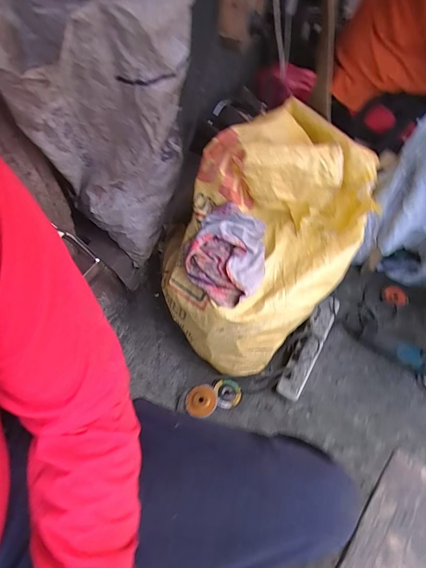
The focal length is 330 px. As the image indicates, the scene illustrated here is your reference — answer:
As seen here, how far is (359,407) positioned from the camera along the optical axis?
89.1 centimetres

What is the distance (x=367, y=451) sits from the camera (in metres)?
0.83

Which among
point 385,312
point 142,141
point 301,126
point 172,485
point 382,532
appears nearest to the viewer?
point 172,485

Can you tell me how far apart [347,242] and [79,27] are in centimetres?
74.6

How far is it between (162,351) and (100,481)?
693mm

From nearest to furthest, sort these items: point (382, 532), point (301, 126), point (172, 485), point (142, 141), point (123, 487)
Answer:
point (123, 487), point (172, 485), point (382, 532), point (142, 141), point (301, 126)

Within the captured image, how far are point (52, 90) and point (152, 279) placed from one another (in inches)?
26.24

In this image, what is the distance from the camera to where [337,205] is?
913 millimetres

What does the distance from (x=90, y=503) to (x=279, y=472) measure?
0.19 m

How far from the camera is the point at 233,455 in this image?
0.36 meters

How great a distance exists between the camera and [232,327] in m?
0.81

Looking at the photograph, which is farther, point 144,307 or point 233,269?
point 144,307

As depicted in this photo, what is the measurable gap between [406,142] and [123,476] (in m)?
0.88

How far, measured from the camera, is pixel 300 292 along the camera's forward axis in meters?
0.87

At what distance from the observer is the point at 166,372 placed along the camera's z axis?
956 millimetres

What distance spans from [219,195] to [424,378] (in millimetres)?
734

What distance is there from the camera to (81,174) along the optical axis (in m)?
0.86

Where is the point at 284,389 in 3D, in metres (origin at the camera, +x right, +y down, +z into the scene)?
(0.190, 0.281, 0.892)

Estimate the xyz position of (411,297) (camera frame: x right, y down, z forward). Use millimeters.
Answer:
(679, 47, 1148)

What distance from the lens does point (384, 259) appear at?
1.11m

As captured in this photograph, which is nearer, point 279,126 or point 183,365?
point 279,126

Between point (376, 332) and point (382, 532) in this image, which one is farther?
point (376, 332)

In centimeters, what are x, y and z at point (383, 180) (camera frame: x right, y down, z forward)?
(44.8, -27.3, 88.0)
